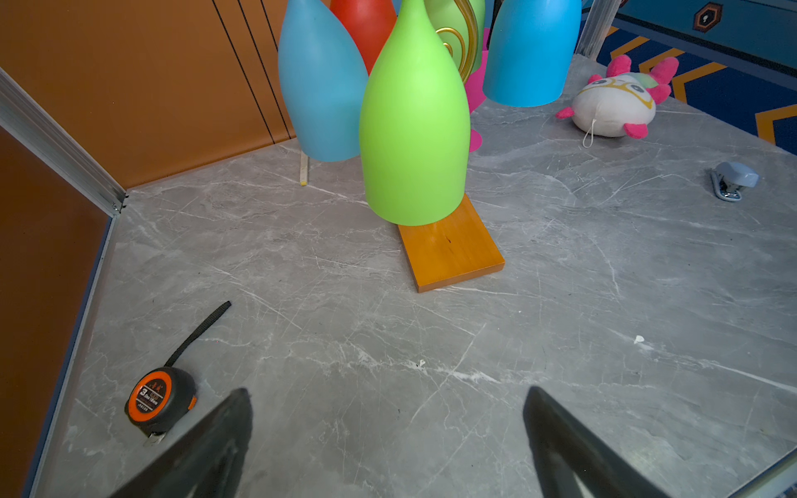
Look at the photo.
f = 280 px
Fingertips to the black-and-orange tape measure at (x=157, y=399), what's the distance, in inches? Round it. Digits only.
13

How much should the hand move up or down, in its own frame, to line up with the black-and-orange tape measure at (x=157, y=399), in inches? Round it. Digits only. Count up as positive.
-7

